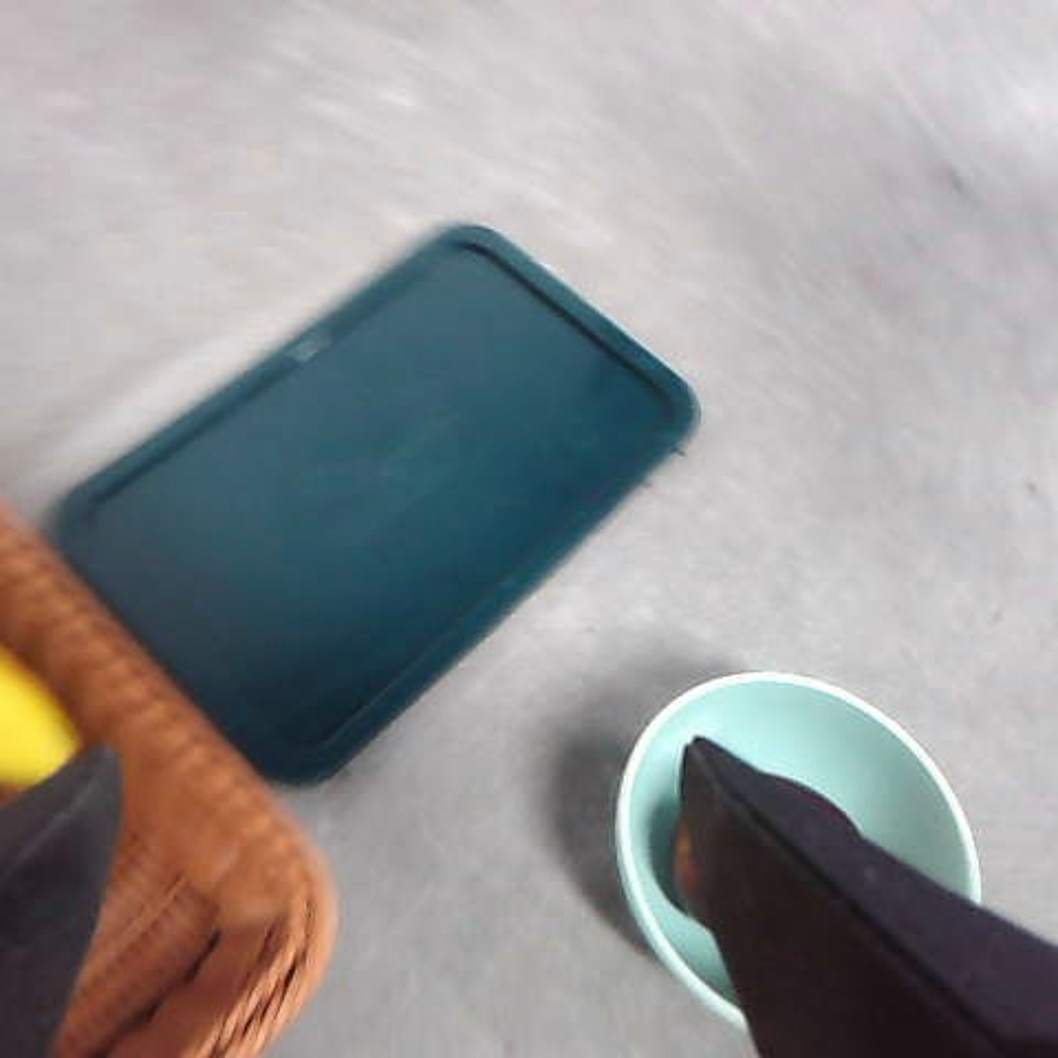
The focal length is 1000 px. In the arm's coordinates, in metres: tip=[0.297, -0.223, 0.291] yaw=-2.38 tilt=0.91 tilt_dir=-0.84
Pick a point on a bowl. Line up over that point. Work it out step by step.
Bowl: pixel (851, 761)
Spot straight below the gripper: (383, 1015)
Offset right in the picture ~ 0.171 m
Offset up in the picture ~ 0.082 m
Picture right, in the arm's axes = (cos(yaw), sin(yaw)) = (cos(-2.38), sin(-2.38)) = (-0.724, -0.690)
Picture up, in the arm's axes = (-sin(yaw), cos(yaw)) = (0.690, -0.724)
Move = offset right * picture right + offset up * picture up = 0.171 * (-0.724, -0.690) + 0.082 * (0.690, -0.724) = (-0.067, -0.177) m
New position = tip + move = (0.297, -0.223) + (-0.067, -0.177) = (0.230, -0.400) m
Length of the move = sqrt((-0.067)**2 + (-0.177)**2) = 0.189 m
Lined up before moving (within 0.02 m)? 0.189 >= 0.02, so no
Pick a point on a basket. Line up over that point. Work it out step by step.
Basket: pixel (214, 884)
Spot straight below the gripper: (383, 1015)
Offset right in the picture ~ -0.057 m
Offset up in the picture ~ 0.037 m
Picture right, in the arm's axes = (cos(yaw), sin(yaw)) = (cos(-2.38), sin(-2.38)) = (-0.724, -0.690)
Picture up, in the arm's axes = (-sin(yaw), cos(yaw)) = (0.690, -0.724)
Move = offset right * picture right + offset up * picture up = -0.057 * (-0.724, -0.690) + 0.037 * (0.690, -0.724) = (0.067, 0.013) m
New position = tip + move = (0.297, -0.223) + (0.067, 0.013) = (0.364, -0.210) m
Length of the move = sqrt(0.067**2 + 0.013**2) = 0.068 m
Lined up before moving (within 0.02 m)? 0.068 >= 0.02, so no
